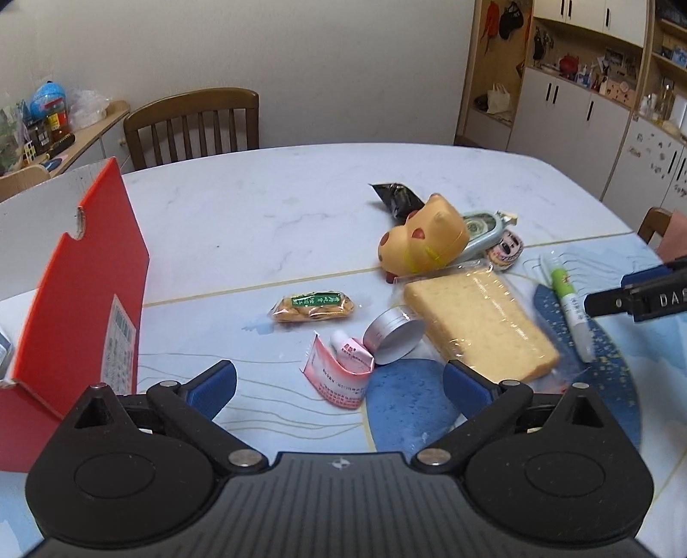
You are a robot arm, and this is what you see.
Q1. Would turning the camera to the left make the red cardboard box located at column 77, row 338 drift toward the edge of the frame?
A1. no

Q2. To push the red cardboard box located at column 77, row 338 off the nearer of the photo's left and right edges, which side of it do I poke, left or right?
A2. right

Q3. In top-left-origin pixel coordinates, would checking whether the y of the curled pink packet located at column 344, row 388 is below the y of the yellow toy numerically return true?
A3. no

